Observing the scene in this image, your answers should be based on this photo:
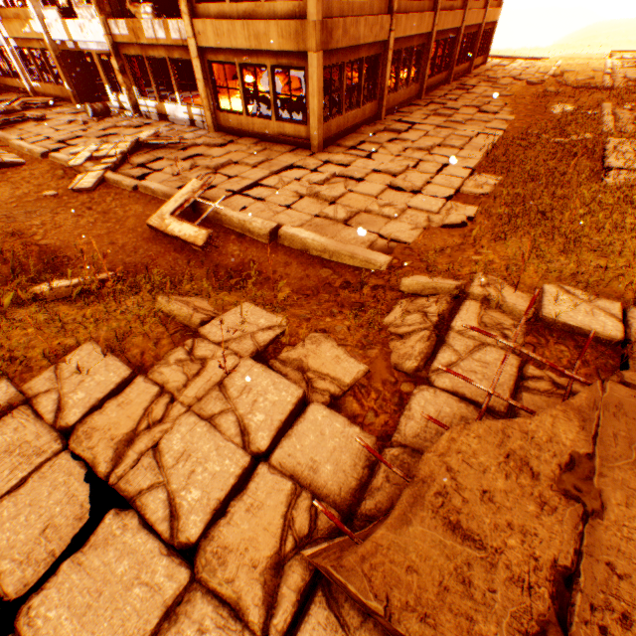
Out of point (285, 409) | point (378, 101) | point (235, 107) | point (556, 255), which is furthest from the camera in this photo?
point (235, 107)

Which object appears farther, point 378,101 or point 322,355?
point 378,101

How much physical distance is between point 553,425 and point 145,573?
3.13m

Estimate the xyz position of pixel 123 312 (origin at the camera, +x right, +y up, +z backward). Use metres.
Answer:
(-2.64, 0.07, -4.32)

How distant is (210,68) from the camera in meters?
11.5

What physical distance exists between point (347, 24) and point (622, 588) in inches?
522

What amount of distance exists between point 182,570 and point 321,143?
11750mm

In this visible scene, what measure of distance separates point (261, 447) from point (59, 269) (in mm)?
6171

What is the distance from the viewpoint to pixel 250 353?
368 centimetres

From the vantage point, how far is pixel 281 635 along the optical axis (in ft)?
6.51

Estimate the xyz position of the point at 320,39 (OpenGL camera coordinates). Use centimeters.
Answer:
(7, 794, -905)

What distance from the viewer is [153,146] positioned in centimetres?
1165

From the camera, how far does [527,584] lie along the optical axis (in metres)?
1.78

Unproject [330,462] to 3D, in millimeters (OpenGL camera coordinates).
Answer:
(111, -1290, -2838)

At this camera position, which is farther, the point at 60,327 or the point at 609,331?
the point at 60,327

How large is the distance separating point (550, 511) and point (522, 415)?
1220mm

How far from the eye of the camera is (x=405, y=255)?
249 inches

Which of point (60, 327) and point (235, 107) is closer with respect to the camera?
point (60, 327)

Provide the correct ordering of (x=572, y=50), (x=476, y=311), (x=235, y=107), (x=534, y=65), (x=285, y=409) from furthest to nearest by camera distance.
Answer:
1. (x=572, y=50)
2. (x=534, y=65)
3. (x=235, y=107)
4. (x=476, y=311)
5. (x=285, y=409)

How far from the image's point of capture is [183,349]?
3.70m

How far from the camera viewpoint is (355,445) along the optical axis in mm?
2961

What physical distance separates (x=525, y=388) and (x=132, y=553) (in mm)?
3813

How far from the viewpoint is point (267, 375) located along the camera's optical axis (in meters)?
3.37
